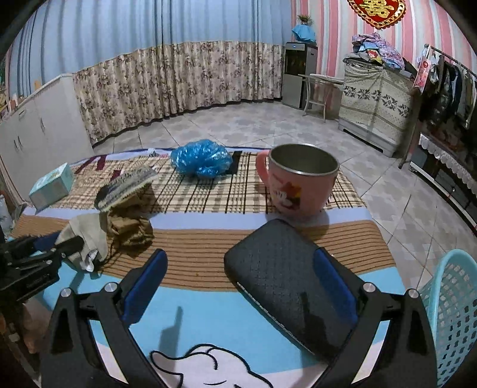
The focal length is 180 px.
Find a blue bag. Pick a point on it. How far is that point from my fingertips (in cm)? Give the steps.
Where the fingertips would meet: at (240, 246), depth: about 12.9 cm
Blue bag: at (202, 158), depth: about 25.6 cm
Forward = object depth - fingertip depth = 25.6 - 12.9 = 12.7 cm
Right of the fingertips: about -5.3 cm
Down from the fingertips: about -9.0 cm
Distance = sqrt(forward^2 + right^2 + down^2) = sqrt(12.7^2 + (-5.3)^2 + (-9.0)^2) = 16.4 cm
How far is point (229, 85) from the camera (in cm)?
218.7
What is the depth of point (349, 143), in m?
1.537
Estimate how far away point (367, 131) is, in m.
1.477
